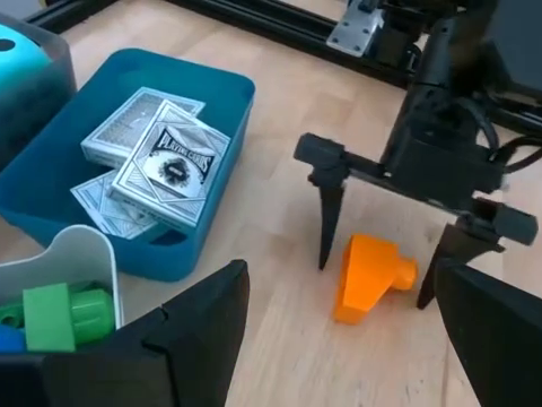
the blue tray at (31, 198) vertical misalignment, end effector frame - Down: 0.9 in
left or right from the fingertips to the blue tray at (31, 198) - Left
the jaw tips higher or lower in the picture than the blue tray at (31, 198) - Lower
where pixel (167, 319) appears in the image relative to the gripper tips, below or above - Below
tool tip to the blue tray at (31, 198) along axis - 5.3 in
